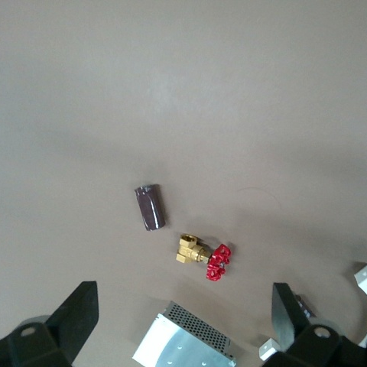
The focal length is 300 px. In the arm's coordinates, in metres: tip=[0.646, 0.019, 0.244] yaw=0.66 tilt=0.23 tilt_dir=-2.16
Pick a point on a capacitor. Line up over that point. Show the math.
Capacitor: pixel (150, 206)
Spot straight below the gripper: (236, 203)
Offset right in the picture ≈ -0.115 m
Offset up in the picture ≈ -0.003 m
Picture right, in the arm's axes = (cos(yaw), sin(yaw)) = (cos(0.66), sin(0.66)) = (0.790, 0.613)
Picture up, in the arm's axes = (-sin(yaw), cos(yaw)) = (-0.613, 0.790)
Move = offset right × picture right + offset up × picture up = -0.115 × (0.790, 0.613) + (-0.003) × (-0.613, 0.790) = (-0.089, -0.073) m
Target = tip + move = (0.646, 0.019) + (-0.089, -0.073) = (0.557, -0.054) m
Length of the move = √((-0.089)² + (-0.073)²) = 0.115 m
Lined up before moving (within 0.02 m)? 0.115 ≥ 0.02, so no
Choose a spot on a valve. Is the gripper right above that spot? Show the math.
Valve: pixel (204, 257)
Spot straight below the gripper: (236, 203)
Offset right in the picture ≈ -0.041 m
Offset up in the picture ≈ -0.072 m
Picture right, in the arm's axes = (cos(yaw), sin(yaw)) = (cos(0.66), sin(0.66)) = (0.790, 0.613)
Picture up, in the arm's axes = (-sin(yaw), cos(yaw)) = (-0.613, 0.790)
Move = offset right × picture right + offset up × picture up = -0.041 × (0.790, 0.613) + (-0.072) × (-0.613, 0.790) = (0.012, -0.082) m
Target = tip + move = (0.646, 0.019) + (0.012, -0.082) = (0.658, -0.063) m
Length of the move = √(0.012² + (-0.082)²) = 0.083 m
Lined up (within 0.02 m)? 0.083 ≥ 0.02, so no
